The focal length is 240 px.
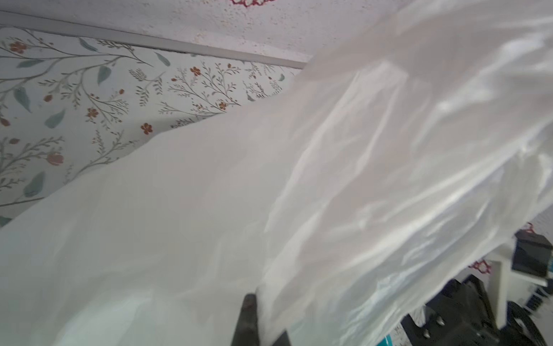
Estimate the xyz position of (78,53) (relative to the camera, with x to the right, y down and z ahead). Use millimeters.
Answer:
(-279, -157, 322)

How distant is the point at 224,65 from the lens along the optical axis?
470mm

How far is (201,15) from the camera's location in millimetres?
425

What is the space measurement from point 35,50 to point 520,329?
62.3cm

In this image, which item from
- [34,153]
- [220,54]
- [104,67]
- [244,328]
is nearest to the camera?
[244,328]

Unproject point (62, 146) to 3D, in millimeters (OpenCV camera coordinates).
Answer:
(-269, -31, 288)

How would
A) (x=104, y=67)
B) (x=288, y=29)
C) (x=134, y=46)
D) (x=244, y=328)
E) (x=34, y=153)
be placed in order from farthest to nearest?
(x=288, y=29)
(x=134, y=46)
(x=104, y=67)
(x=34, y=153)
(x=244, y=328)

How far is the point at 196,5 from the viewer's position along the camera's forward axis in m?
0.40

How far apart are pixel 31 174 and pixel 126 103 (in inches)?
5.55

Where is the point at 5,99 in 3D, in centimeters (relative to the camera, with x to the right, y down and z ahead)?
(-32.0, -8.2, 26.6)

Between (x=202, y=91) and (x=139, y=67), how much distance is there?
4.08 inches

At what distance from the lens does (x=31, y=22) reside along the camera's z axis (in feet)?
1.00

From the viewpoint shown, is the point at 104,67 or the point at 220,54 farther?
the point at 220,54

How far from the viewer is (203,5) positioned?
40.8 cm

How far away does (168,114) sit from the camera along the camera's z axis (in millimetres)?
379

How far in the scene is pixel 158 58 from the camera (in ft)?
1.29

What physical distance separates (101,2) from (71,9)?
4.2 cm

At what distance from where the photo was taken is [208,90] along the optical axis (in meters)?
0.43

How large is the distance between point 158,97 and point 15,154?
0.605 feet

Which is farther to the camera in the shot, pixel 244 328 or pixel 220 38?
pixel 220 38

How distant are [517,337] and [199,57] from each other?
546mm

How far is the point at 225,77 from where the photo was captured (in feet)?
1.52

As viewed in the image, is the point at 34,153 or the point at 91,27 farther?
the point at 91,27
